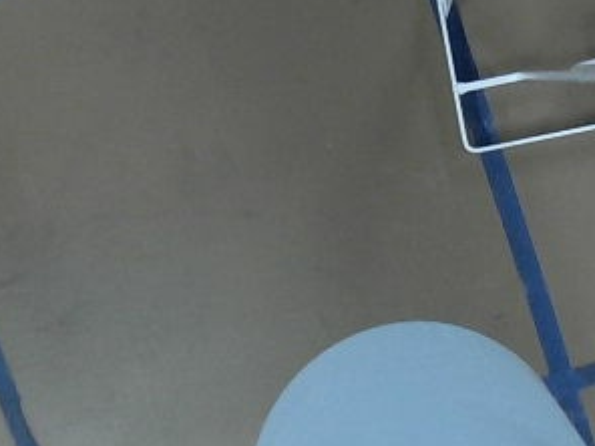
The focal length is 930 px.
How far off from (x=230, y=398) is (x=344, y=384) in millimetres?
258

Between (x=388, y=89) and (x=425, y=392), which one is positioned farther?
(x=388, y=89)

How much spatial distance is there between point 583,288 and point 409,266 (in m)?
0.08

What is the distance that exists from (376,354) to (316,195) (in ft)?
0.77

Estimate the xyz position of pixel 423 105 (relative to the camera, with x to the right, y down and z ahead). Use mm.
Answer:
(54, -51, 402)

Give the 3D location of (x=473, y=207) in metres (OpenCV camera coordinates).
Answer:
(0.076, -0.007, 0.402)

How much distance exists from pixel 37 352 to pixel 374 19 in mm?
211

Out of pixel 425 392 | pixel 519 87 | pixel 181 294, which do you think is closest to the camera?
pixel 425 392

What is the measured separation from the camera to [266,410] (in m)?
0.42

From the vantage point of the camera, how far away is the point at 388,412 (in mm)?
156

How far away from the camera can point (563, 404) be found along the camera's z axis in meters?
0.40

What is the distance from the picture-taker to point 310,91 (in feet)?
1.34

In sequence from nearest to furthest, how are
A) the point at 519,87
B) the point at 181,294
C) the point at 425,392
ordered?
the point at 425,392, the point at 519,87, the point at 181,294

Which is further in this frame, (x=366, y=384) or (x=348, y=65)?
(x=348, y=65)

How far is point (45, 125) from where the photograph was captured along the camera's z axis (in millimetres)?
425

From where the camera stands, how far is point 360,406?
0.535ft

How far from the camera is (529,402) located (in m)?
0.16

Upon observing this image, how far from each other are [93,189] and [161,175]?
0.101 feet

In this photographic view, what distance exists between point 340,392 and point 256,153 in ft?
0.82

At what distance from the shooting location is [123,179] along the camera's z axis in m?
0.42

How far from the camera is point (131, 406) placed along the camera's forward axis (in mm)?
431

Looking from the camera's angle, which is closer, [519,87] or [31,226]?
[519,87]

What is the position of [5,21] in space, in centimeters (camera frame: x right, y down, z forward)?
(-12.4, -8.6, 42.3)
